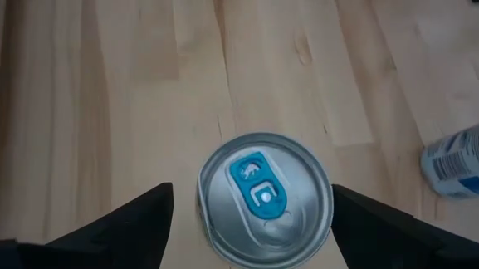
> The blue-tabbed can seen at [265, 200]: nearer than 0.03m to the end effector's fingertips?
Yes
